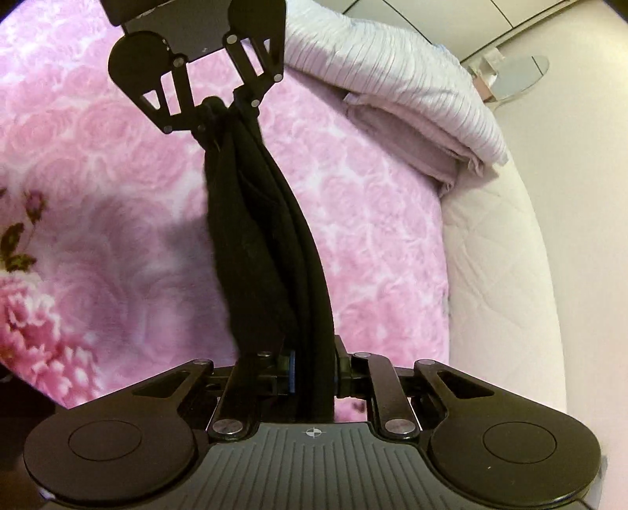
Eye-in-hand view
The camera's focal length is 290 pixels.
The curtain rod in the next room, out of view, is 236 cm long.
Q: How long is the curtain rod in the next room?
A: It is 236 cm long.
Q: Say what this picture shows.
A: Two dark robotic grippers hold a black cloth between them over a bed with pink floral bedding.
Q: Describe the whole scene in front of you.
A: A bed covered with a pink rose-patterned sheet fills much of the view, with pale ribbed bedding and a mauve folded cloth at its far side next to a plain light wall. A long piece of black fabric is stretched between your gripper at the bottom and another dark gripper at the top.
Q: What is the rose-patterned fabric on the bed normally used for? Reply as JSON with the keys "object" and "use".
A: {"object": "rose-patterned bed covering", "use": "covering a bed"}
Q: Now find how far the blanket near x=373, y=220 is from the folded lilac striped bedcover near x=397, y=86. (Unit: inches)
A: 14.4 inches.
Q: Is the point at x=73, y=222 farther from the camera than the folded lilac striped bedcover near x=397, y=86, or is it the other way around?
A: The folded lilac striped bedcover near x=397, y=86.
